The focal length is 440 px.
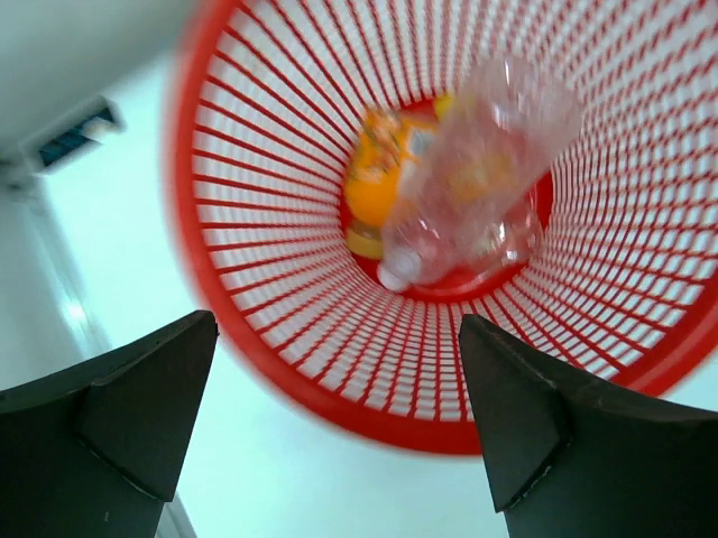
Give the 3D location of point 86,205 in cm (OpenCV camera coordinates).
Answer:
(-27.2, -7.0, 45.0)

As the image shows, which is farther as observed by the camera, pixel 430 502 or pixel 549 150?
pixel 430 502

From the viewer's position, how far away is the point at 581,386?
0.084 meters

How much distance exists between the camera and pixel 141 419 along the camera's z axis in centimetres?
10.1

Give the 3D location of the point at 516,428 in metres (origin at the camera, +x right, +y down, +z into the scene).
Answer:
(0.037, 0.034, 0.097)

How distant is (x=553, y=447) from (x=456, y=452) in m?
0.114

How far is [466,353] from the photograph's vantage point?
140 mm

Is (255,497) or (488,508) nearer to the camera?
(488,508)

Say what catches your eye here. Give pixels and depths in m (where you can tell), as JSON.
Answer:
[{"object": "clear bottle", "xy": [478, 168]}, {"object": "orange bottle", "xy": [376, 184], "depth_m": 0.335}]

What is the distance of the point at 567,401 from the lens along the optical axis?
7.5 centimetres

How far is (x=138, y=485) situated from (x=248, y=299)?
0.122 m

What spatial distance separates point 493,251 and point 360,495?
266 millimetres

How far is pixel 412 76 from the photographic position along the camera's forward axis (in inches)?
13.34

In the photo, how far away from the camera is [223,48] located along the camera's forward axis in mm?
219

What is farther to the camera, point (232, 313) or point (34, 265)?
point (34, 265)

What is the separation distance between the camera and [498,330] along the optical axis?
0.124m

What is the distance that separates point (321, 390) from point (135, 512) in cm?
10.8

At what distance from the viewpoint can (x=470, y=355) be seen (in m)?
0.135
